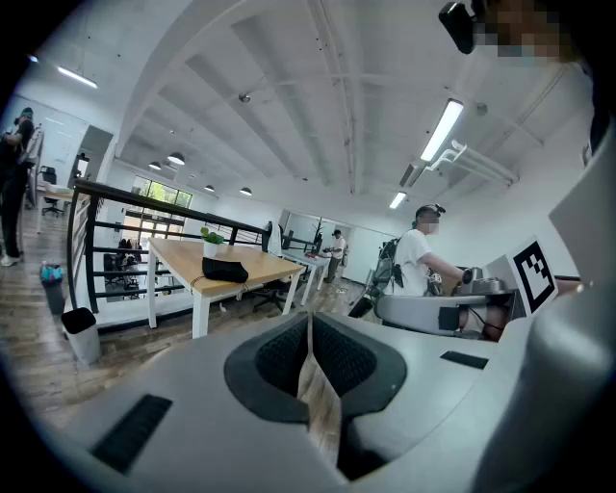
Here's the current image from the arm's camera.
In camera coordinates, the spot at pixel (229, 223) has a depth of 5.1 feet.
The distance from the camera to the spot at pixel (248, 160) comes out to 16.6 feet.
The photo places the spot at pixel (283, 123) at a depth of 10.3 feet.
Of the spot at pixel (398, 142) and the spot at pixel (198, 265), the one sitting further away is the spot at pixel (398, 142).
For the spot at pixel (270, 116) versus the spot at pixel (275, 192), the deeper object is the spot at pixel (275, 192).
